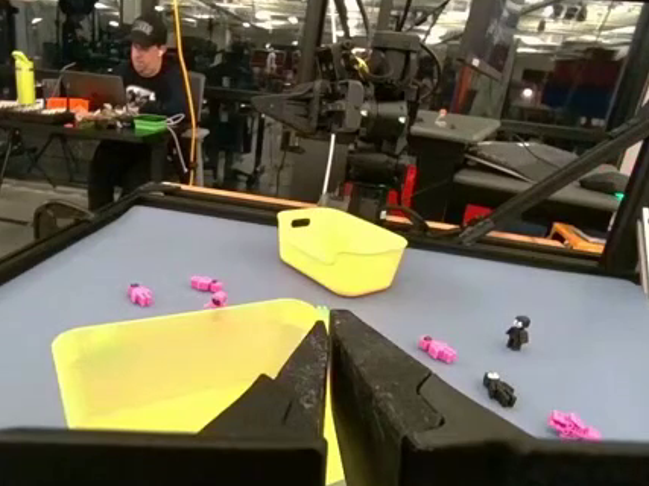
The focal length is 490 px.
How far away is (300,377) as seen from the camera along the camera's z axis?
0.072 meters

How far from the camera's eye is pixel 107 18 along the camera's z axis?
129.52 inches

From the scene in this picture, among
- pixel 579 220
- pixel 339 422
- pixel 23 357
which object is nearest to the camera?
pixel 339 422

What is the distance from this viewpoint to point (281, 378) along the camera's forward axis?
0.071 metres

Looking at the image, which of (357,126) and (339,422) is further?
(357,126)

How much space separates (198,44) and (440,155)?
9.929ft

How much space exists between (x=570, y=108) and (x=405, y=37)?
306.9 cm

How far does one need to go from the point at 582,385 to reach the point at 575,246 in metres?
0.418

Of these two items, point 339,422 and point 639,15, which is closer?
point 339,422

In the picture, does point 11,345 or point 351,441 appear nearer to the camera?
point 351,441

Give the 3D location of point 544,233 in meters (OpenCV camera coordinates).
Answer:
(0.425, -0.019, 1.010)

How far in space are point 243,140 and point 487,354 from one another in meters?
3.474

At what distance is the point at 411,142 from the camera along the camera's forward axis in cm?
104.1

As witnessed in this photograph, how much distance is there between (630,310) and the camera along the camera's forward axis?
648 mm

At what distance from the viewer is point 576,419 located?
1.264 ft

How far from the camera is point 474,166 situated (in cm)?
108.0

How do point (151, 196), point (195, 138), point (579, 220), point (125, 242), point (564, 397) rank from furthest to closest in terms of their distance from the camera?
point (195, 138), point (579, 220), point (151, 196), point (125, 242), point (564, 397)

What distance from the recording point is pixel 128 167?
2139 millimetres

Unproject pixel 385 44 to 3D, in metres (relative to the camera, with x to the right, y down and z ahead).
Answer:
(0.074, -0.249, 0.631)

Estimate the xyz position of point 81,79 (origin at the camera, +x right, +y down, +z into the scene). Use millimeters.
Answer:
(-1110, -747, 2133)

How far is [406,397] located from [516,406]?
0.389 metres

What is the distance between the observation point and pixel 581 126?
3.278 m
